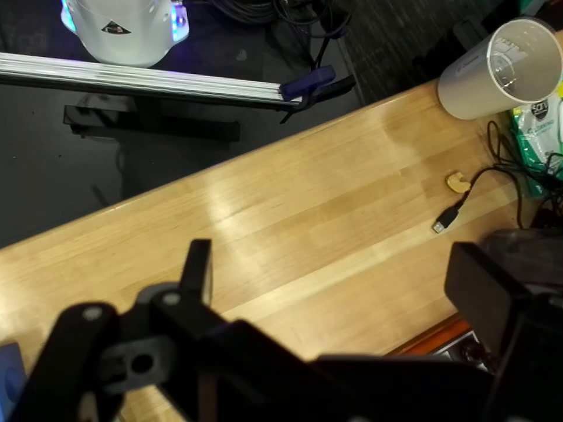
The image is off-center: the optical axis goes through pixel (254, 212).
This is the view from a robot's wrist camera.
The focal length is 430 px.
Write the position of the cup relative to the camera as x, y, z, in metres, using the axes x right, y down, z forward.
(0.335, -0.202, 0.563)
